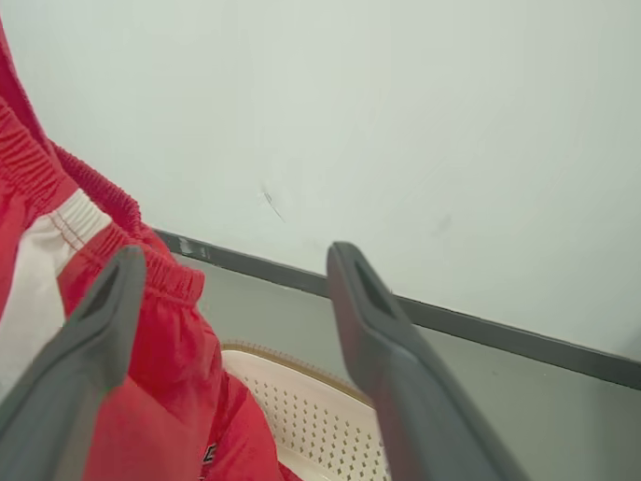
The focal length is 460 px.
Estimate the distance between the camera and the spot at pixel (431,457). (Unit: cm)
7
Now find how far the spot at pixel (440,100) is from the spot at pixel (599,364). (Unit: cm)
38
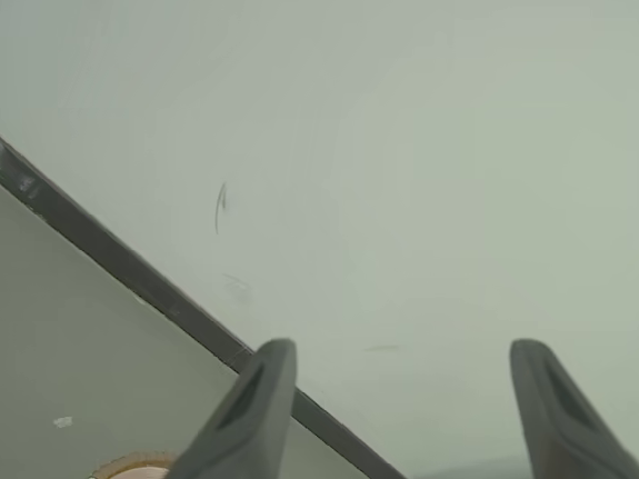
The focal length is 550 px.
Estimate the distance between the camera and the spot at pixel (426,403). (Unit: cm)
70
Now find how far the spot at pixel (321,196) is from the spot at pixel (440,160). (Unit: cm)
13
